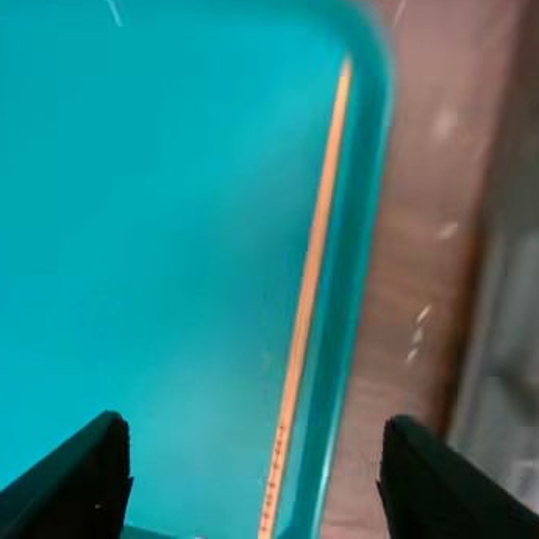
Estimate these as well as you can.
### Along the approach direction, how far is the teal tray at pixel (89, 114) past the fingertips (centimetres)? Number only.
17.8

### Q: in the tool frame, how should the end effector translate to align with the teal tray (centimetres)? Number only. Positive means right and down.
-8.0, -3.2

